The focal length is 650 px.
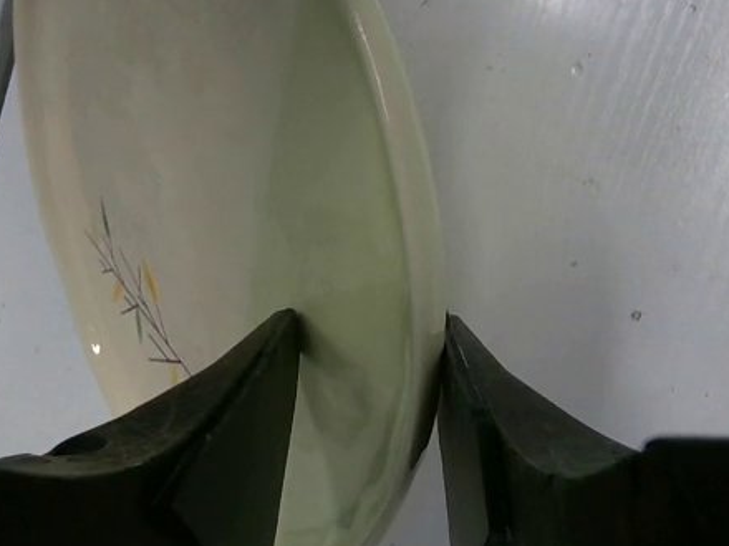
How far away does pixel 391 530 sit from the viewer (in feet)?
0.708

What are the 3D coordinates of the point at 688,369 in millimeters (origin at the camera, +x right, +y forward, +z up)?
(90, 178, -27)

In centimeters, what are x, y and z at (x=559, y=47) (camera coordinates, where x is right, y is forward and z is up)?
(5.8, 19.1, 6.8)

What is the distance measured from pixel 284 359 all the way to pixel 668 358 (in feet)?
0.370

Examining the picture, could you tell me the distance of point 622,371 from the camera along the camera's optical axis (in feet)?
0.607

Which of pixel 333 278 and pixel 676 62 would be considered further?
pixel 676 62

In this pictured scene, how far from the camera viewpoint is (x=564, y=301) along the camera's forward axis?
0.192 metres

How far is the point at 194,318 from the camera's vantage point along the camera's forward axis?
0.183 meters

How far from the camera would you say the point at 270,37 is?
13.9cm

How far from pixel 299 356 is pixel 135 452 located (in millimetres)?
78

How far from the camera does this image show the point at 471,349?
11.9 centimetres

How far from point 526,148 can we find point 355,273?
8.4cm

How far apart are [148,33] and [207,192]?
4.2cm

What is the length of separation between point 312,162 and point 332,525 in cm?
8.7

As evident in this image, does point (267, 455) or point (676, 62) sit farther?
point (676, 62)

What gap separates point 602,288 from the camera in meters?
0.187

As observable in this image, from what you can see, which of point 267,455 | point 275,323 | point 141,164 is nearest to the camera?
point 267,455

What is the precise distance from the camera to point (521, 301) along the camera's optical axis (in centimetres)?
19.7

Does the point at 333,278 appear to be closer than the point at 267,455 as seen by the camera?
No

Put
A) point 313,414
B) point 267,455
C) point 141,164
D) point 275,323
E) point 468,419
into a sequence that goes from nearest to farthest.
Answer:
point 468,419, point 267,455, point 275,323, point 313,414, point 141,164

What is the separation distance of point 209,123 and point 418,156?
57 millimetres

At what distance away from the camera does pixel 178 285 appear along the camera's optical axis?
18.4 centimetres

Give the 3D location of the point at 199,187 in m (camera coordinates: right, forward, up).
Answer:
(-0.042, 0.168, 0.022)
